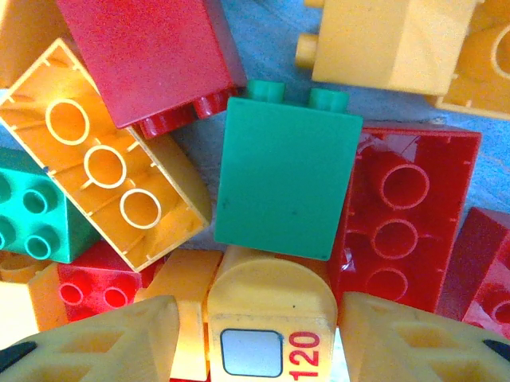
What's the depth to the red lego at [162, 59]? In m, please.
Its depth is about 0.071 m.
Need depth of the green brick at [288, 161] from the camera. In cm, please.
Around 7.5 cm.
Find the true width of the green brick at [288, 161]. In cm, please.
Something like 3.1 cm.
